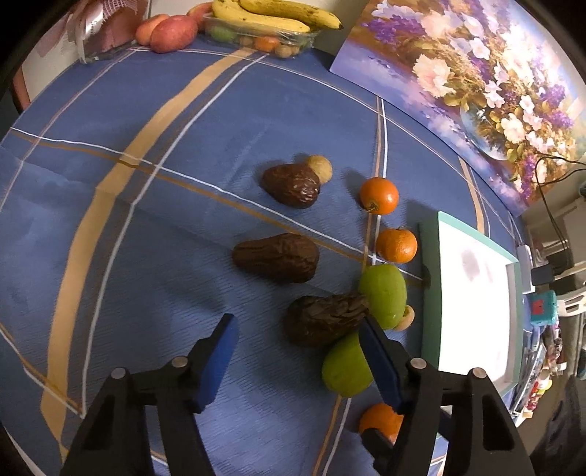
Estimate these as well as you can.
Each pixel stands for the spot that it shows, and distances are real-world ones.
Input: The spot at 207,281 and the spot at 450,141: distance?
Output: around 45.6 cm
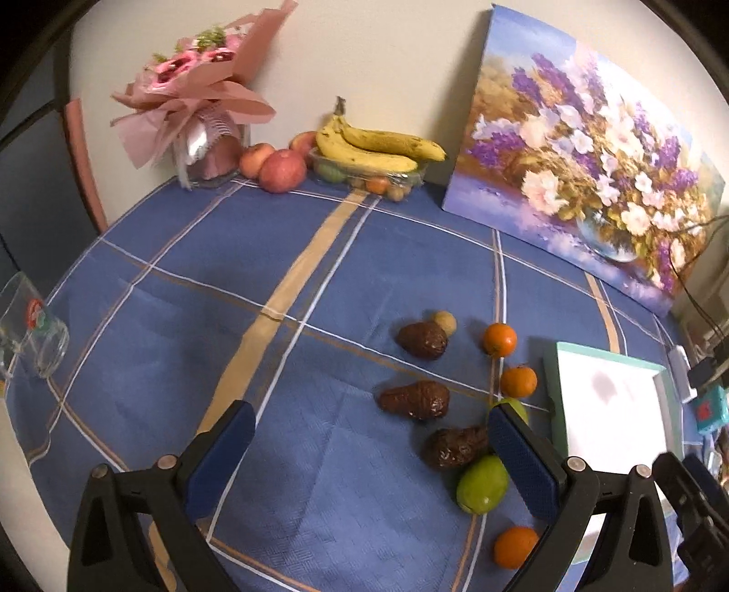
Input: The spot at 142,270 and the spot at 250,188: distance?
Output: around 22.6 cm
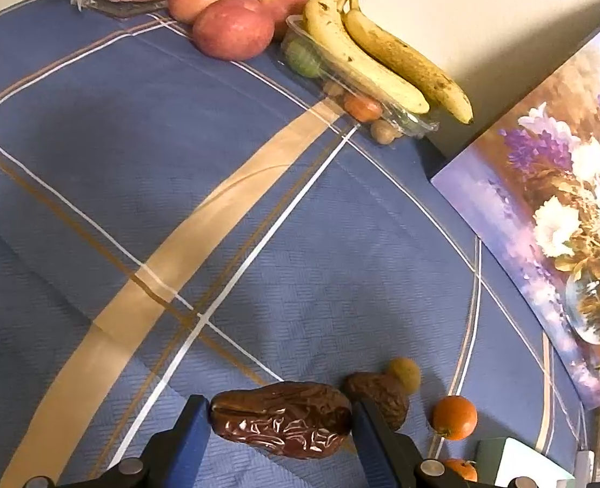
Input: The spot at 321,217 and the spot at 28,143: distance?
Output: around 21.4 cm
